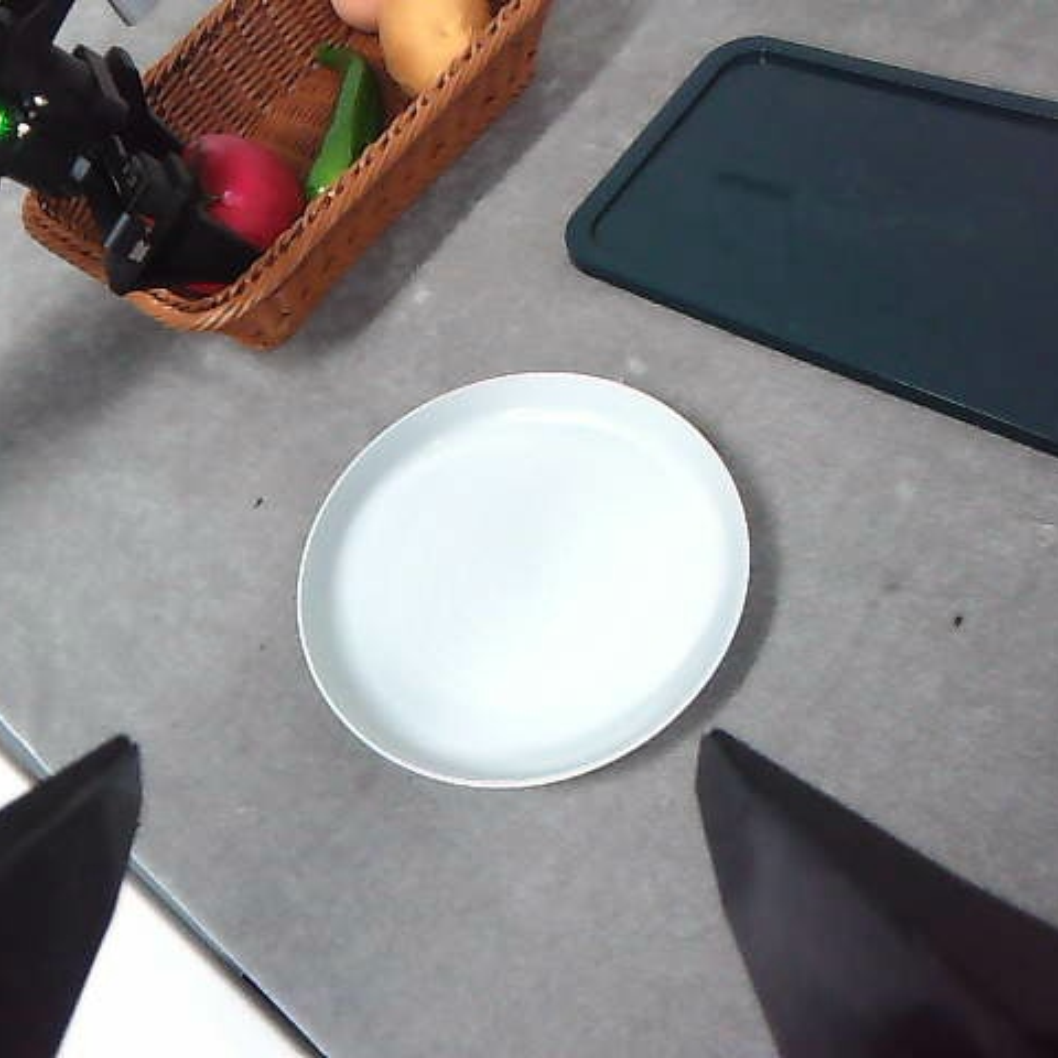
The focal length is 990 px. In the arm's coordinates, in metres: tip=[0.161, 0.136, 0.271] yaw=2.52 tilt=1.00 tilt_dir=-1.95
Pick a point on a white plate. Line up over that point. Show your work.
White plate: pixel (523, 574)
Going straight down, the gripper lands at: (682, 1029)
Error right in the image ≈ -0.039 m
Error up in the image ≈ 0.168 m
Image right, in the arm's axes = (cos(yaw), sin(yaw)) = (cos(2.52), sin(2.52)) = (-0.813, 0.582)
Image up, in the arm's axes = (-sin(yaw), cos(yaw)) = (-0.582, -0.813)
Move = error right × image right + error up × image up = -0.039 × (-0.813, 0.582) + 0.168 × (-0.582, -0.813) = (-0.066, -0.159) m
Target = tip + move = (0.161, 0.136) + (-0.066, -0.159) = (0.095, -0.023) m
Distance to move = √((-0.066)² + (-0.159)²) = 0.172 m
Lined up before the move (within 0.02 m)? 0.172 ≥ 0.02, so no
